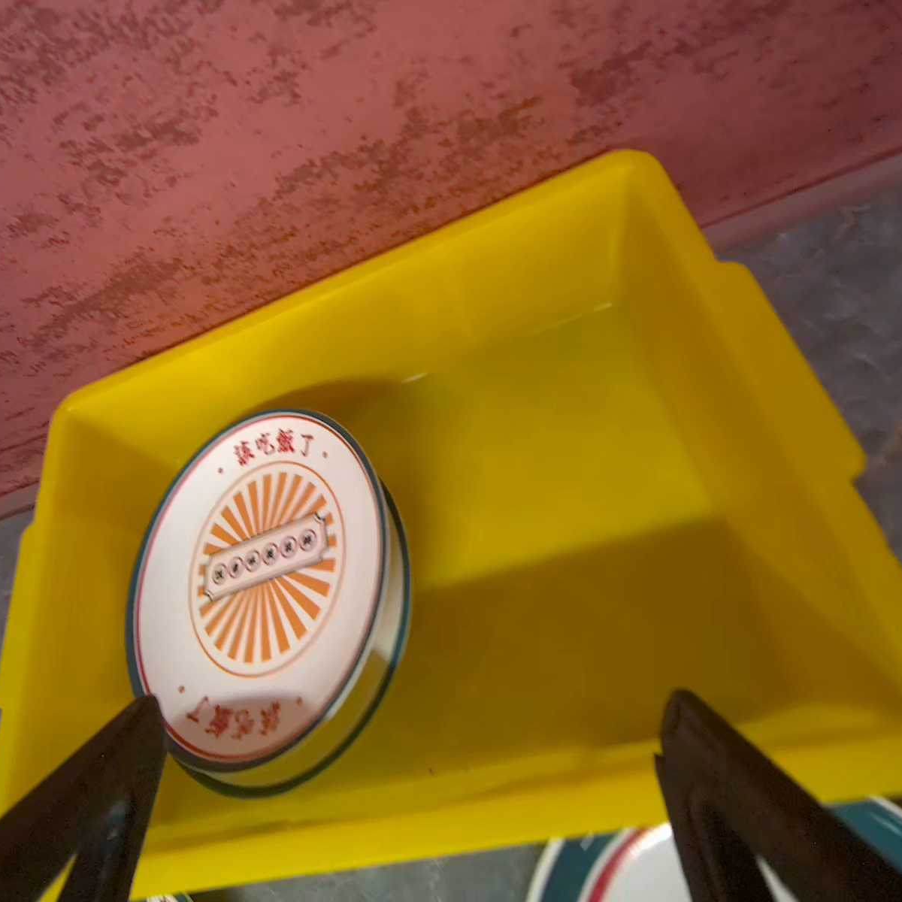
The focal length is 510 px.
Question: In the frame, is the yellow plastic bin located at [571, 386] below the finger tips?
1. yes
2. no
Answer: 2

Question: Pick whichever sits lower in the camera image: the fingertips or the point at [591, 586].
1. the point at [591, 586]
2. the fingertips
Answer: 2

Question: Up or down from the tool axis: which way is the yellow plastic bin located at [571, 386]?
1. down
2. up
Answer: 1

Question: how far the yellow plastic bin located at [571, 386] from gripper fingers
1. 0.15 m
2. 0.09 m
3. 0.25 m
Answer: 3

